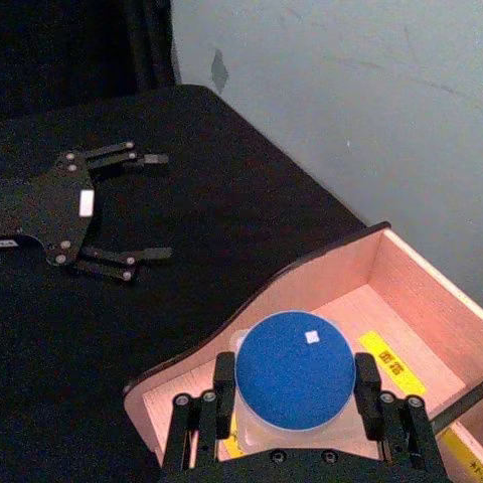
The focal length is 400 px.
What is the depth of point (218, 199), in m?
0.49
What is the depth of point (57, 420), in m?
0.30
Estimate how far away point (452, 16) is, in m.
0.29
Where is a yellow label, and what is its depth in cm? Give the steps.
Position in the image: (390, 362)
Opposite edges: (364, 334), (419, 395)
Size in pixels = sqrt((419 - 364)^2 + (395 - 334)^2) = 82 px
True size: about 4.9 cm
Depth = focal length * true size / size in pixels = 400 * 4.9 / 82 = 23.9 cm
